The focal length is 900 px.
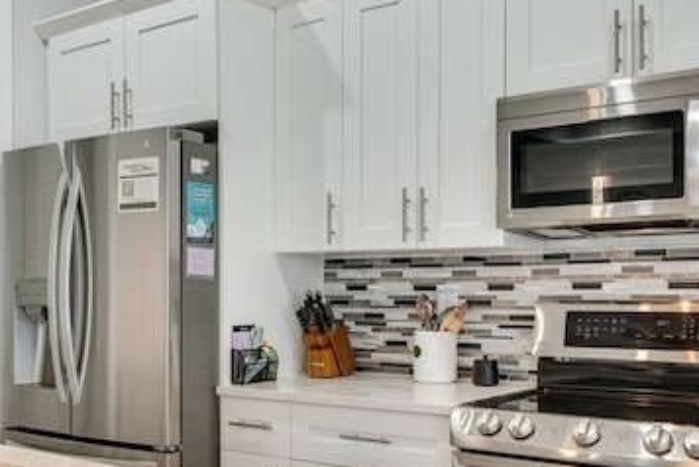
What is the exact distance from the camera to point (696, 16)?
248 cm

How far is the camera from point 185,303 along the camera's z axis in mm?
2816

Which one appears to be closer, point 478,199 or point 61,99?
point 478,199

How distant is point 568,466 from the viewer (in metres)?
2.20

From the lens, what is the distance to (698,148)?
2.39 metres

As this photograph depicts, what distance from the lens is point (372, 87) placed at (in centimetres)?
306

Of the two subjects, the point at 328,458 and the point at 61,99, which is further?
the point at 61,99

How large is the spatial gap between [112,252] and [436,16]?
4.22 feet

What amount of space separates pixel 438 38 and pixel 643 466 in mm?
1459

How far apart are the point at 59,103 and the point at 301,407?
1.61m

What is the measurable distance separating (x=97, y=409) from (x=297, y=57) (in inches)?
55.2

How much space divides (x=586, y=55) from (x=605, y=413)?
39.6 inches

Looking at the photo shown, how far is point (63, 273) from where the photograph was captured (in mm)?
3013

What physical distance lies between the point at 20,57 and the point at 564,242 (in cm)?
213

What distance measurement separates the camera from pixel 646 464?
209cm

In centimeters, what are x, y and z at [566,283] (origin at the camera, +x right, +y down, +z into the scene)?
(69, 16, 294)

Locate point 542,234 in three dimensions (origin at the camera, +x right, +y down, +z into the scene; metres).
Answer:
(0.59, 0.01, 2.81)

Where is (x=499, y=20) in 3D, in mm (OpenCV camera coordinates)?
(446, -637, 2786)

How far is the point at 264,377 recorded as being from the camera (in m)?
3.03

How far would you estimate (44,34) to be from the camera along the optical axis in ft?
11.4

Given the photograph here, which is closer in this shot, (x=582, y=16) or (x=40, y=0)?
(x=582, y=16)
